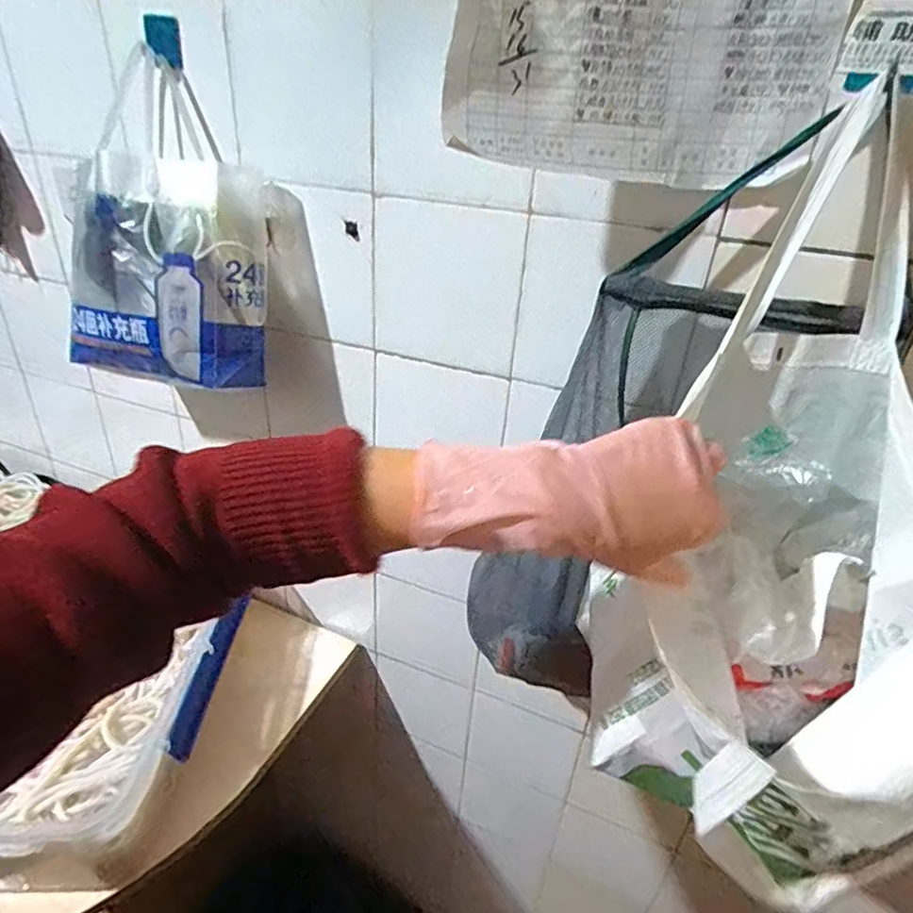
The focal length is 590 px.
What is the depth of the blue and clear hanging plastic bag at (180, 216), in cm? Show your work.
Edges: (176, 57), (167, 382)
Real size ≈ 32.5 cm
Apparent size = √((176 - 167)² + (382 - 57)²) = 325 px
Distance = focal length · real size / apparent size = 590 · 32.5 / 325 = 59.0 cm
